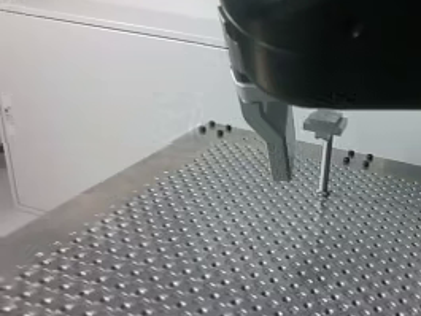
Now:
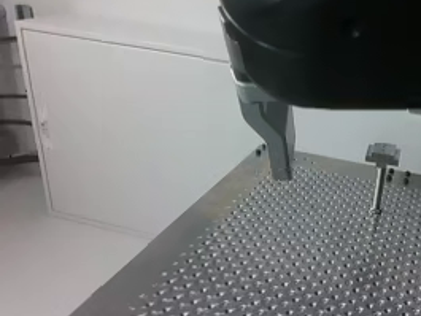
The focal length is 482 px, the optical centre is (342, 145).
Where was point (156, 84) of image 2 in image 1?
[122, 68]
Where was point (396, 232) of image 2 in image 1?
[342, 217]
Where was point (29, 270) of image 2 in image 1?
out of view
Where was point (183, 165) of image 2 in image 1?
hidden
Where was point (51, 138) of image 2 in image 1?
[16, 126]
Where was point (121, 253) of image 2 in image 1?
hidden
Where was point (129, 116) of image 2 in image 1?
[95, 103]
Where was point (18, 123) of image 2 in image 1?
out of view
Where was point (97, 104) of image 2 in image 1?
[62, 89]
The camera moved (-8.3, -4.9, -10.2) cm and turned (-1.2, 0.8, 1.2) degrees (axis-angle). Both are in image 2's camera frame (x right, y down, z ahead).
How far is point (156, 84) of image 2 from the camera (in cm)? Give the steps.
In image 1: (122, 68)
Lens distortion: small
Corrected for the turn = (122, 68) rotated by (1.2, -0.8, -1.2) degrees = (111, 62)
Parallax in x = 111 - 156 = -45 px
Pixels from centre = 111 - 342 = -231 px
Depth = (focal length * move right - pixels from centre * move ahead) / parallax = (482 * (-8.3) - (-231) * (-10.2)) / (-45) = (-4000.6 - 2356.2) / (-45) = -6356.8 / (-45) = 141.3 cm
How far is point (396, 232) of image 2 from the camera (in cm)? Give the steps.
In image 1: (342, 217)
Lens distortion: small
Corrected for the turn = (342, 217) rotated by (1.2, -0.8, -1.2) degrees = (337, 207)
Parallax in x = 337 - 396 = -59 px
Pixels from centre = 337 - 342 = -5 px
Depth = (focal length * move right - pixels from centre * move ahead) / parallax = (482 * (-8.3) - (-5) * (-10.2)) / (-59) = (-4000.6 - 51) / (-59) = -4051.6 / (-59) = 68.7 cm
